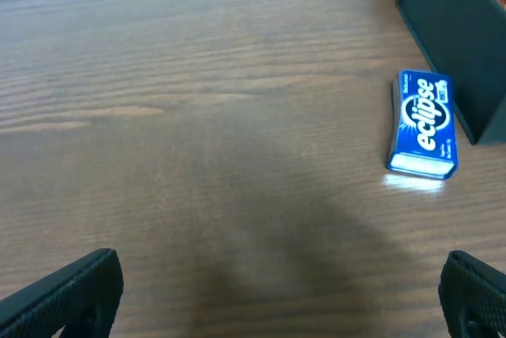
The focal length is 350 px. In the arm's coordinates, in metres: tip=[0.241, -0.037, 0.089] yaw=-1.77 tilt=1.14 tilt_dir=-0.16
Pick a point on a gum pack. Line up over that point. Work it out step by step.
Gum pack: pixel (425, 123)
Where the gripper would land: below the picture
Offset right in the picture ≈ 0.088 m
Offset up in the picture ≈ 0.118 m
Picture right, in the arm's axes = (cos(yaw), sin(yaw)) = (cos(-1.77), sin(-1.77)) = (-0.198, -0.980)
Picture up, in the arm's axes = (-sin(yaw), cos(yaw)) = (0.980, -0.198)
Move = offset right × picture right + offset up × picture up = 0.088 × (-0.198, -0.980) + 0.118 × (0.980, -0.198) = (0.098, -0.110) m
New position = tip + move = (0.241, -0.037) + (0.098, -0.110) = (0.339, -0.147) m
Distance to move = √(0.098² + (-0.110)²) = 0.147 m
Lined up before the move (within 0.02 m)? 0.147 ≥ 0.02, so no
